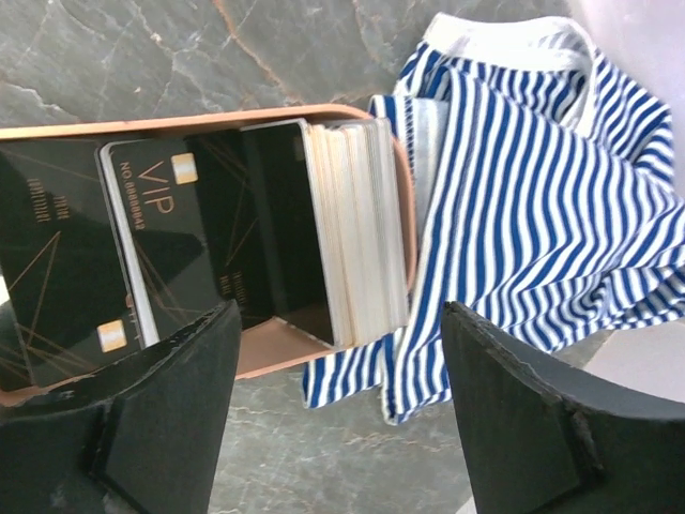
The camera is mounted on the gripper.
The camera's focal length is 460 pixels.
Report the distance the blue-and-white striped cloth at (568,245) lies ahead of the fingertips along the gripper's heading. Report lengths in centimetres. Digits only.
7.5
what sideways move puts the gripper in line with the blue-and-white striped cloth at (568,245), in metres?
0.118 right
